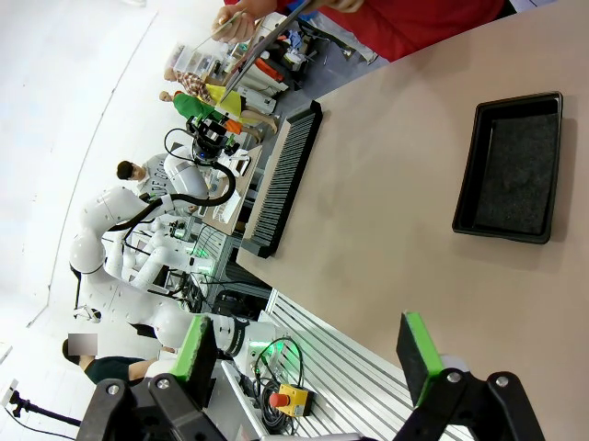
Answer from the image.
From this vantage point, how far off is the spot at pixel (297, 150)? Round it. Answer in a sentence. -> It's roughly 3 feet from the lens.
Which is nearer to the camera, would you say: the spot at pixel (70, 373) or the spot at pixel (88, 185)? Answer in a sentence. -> It's the spot at pixel (70, 373).
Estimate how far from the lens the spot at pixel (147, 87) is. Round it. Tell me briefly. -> Maybe 14 feet.
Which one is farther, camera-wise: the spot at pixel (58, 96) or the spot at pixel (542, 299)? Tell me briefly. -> The spot at pixel (58, 96), by depth.
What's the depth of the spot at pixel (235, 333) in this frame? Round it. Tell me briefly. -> Approximately 3 feet.
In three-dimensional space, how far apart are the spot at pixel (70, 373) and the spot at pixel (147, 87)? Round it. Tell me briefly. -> Best guess: 14 feet.
